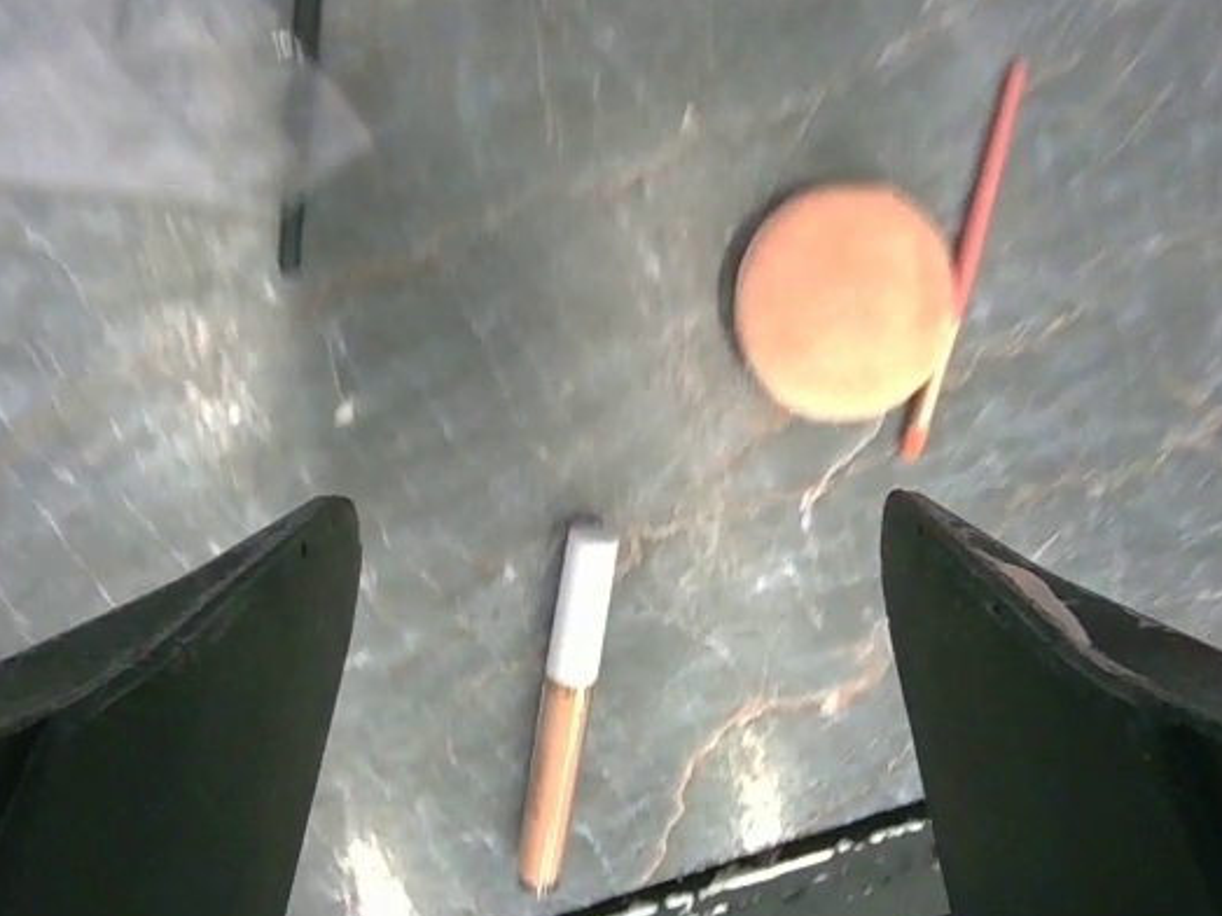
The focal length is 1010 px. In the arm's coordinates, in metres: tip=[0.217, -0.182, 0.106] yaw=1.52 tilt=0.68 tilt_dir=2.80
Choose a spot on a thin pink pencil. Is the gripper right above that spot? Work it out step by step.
Thin pink pencil: pixel (1015, 75)
Going straight down, the gripper lands at: (524, 373)
Offset right in the picture ≈ 0.126 m
Offset up in the picture ≈ 0.071 m
Picture right, in the arm's axes = (cos(yaw), sin(yaw)) = (cos(1.52), sin(1.52)) = (0.051, 0.999)
Picture up, in the arm's axes = (-sin(yaw), cos(yaw)) = (-0.999, 0.051)
Move = offset right · picture right + offset up · picture up = 0.126 · (0.051, 0.999) + 0.071 · (-0.999, 0.051) = (-0.065, 0.129) m
Goal = tip + move = (0.217, -0.182) + (-0.065, 0.129) = (0.152, -0.053) m
Length of the move = √((-0.065)² + 0.129²) = 0.144 m
Lined up (within 0.02 m)? 0.144 ≥ 0.02, so no
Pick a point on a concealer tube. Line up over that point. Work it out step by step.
Concealer tube: pixel (587, 547)
Going straight down, the gripper lands at: (524, 373)
Offset right in the picture ≈ 0.013 m
Offset up in the picture ≈ -0.043 m
Picture right, in the arm's axes = (cos(yaw), sin(yaw)) = (cos(1.52), sin(1.52)) = (0.051, 0.999)
Picture up, in the arm's axes = (-sin(yaw), cos(yaw)) = (-0.999, 0.051)
Move = offset right · picture right + offset up · picture up = 0.013 · (0.051, 0.999) + (-0.043) · (-0.999, 0.051) = (0.044, 0.011) m
Goal = tip + move = (0.217, -0.182) + (0.044, 0.011) = (0.261, -0.171) m
Length of the move = √(0.044² + 0.011²) = 0.045 m
Lined up before moving (within 0.02 m)? 0.045 ≥ 0.02, so no
